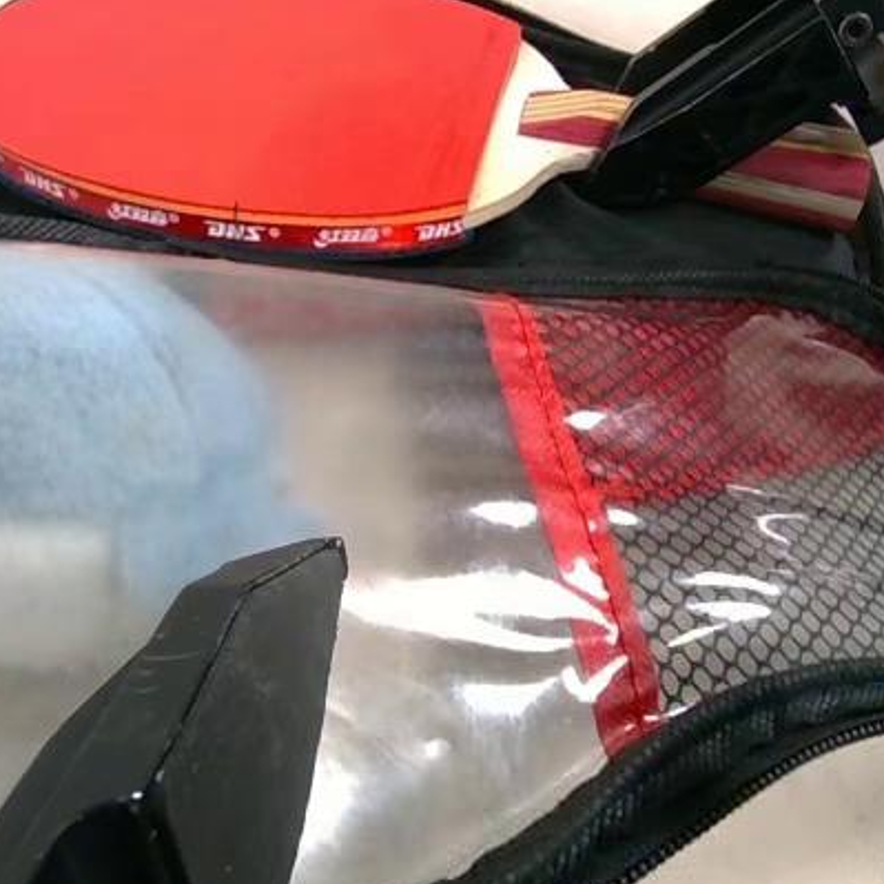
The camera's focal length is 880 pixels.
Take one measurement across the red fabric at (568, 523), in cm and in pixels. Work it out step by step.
Real span ≈ 1.1 cm
Endpoints: (545, 530), (603, 513)
Apparent span = √((603 - 545)² + (530 - 513)²) = 60 px
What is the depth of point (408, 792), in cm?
11.9
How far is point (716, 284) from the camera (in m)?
0.20
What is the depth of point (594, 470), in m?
0.16
